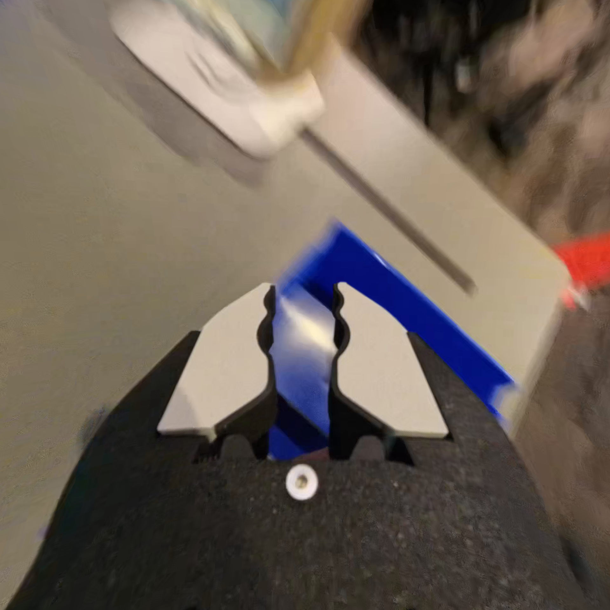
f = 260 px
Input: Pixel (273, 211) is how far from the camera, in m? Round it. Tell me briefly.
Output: 0.33 m.
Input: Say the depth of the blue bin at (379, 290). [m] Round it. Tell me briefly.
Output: Approximately 0.26 m.
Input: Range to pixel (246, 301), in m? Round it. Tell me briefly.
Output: Roughly 0.11 m from the viewpoint.
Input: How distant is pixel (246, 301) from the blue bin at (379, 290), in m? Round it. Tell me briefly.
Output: Around 0.18 m.
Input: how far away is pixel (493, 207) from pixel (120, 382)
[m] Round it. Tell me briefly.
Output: Approximately 0.57 m.
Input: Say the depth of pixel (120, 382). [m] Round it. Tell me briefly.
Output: Maybe 0.25 m.
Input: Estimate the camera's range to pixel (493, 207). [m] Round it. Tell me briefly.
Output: Approximately 0.42 m.
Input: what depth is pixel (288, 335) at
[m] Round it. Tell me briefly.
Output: 0.30 m.
